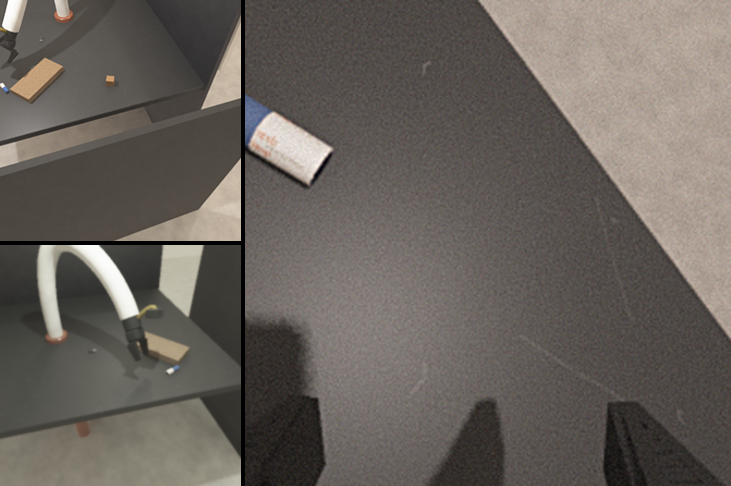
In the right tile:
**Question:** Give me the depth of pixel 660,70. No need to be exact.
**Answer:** Pixel 660,70 sits 122 cm from the camera.

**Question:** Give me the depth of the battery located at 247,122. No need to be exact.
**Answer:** The battery located at 247,122 sits 17 cm from the camera.

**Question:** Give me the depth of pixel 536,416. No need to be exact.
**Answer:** Pixel 536,416 sits 20 cm from the camera.

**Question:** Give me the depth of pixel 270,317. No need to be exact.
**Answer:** Pixel 270,317 sits 18 cm from the camera.

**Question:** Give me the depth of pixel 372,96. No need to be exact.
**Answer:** Pixel 372,96 sits 20 cm from the camera.

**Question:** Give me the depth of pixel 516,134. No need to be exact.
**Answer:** Pixel 516,134 sits 22 cm from the camera.

